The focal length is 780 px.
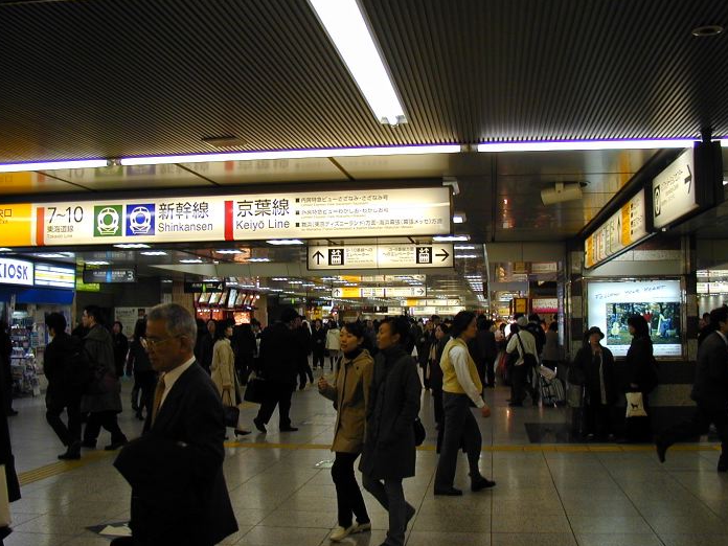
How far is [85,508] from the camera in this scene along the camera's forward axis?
21.9ft

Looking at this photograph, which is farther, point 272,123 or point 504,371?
point 504,371

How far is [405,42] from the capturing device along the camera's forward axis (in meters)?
4.30

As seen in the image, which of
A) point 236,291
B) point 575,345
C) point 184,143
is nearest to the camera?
point 184,143

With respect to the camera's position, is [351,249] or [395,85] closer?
[395,85]

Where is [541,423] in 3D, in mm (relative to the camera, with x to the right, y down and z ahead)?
(2789, 2362, 12214)

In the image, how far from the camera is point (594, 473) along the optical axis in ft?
26.5

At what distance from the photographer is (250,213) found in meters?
8.17

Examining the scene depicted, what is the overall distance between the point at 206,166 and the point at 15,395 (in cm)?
1125

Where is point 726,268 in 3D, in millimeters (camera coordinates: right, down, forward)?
(9818, -127, 21111)

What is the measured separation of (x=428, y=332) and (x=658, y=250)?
38.0ft

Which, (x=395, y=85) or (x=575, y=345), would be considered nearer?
(x=395, y=85)

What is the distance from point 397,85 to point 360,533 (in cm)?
330

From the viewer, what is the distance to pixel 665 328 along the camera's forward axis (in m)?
10.8

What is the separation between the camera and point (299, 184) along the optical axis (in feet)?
27.2

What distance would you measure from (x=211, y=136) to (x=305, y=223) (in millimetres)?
1853

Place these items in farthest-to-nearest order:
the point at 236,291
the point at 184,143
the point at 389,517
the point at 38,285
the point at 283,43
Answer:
1. the point at 236,291
2. the point at 38,285
3. the point at 184,143
4. the point at 389,517
5. the point at 283,43

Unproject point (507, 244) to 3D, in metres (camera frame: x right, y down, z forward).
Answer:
(2.67, -0.53, 14.45)

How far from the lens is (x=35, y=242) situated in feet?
28.4

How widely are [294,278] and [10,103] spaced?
20.1 meters

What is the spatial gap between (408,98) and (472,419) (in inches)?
134

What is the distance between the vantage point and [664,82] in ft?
16.4

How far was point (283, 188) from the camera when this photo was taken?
823cm
